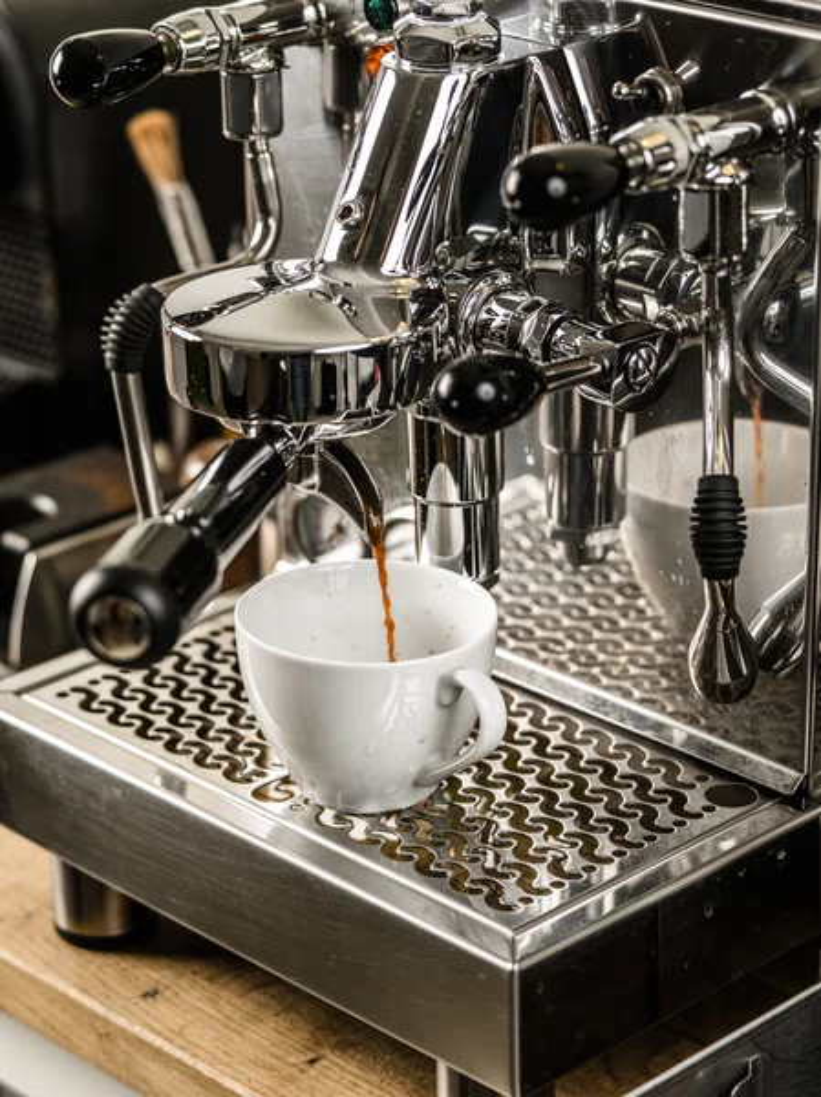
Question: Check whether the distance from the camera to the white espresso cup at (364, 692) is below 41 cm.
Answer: no

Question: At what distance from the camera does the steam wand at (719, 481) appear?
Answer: 95.8 cm

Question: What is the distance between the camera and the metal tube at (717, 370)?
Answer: 98.2 cm

